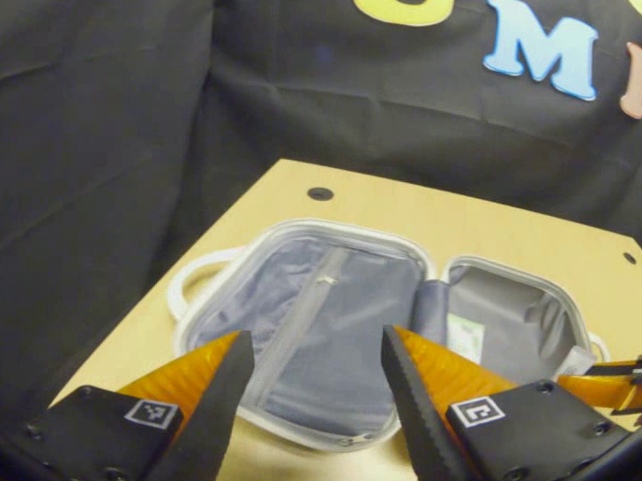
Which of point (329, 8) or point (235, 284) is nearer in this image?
point (235, 284)

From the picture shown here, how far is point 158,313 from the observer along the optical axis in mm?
396

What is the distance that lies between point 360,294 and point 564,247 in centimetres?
62.4

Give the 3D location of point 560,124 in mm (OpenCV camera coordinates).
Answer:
(776, -392, 659)

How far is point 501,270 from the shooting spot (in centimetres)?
38.6

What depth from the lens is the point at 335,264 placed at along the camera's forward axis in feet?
1.400

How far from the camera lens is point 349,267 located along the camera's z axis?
42.2cm

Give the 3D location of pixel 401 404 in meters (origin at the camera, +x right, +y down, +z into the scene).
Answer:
(0.032, 0.076, 0.100)

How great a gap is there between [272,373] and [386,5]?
1.062m

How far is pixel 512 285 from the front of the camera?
0.384m

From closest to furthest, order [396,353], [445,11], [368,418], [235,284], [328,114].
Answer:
[396,353] < [368,418] < [235,284] < [445,11] < [328,114]

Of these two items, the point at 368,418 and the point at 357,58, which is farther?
the point at 357,58

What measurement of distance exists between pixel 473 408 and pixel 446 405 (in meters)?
0.013

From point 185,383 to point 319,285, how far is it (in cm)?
31.5

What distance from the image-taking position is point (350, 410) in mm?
266

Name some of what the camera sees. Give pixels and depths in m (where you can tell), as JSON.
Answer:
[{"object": "wooden table", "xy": [513, 232], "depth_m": 0.636}, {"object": "green band", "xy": [463, 334]}, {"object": "suitcase", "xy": [298, 418], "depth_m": 0.257}]

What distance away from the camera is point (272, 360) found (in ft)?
1.056

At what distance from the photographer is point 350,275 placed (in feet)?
1.358
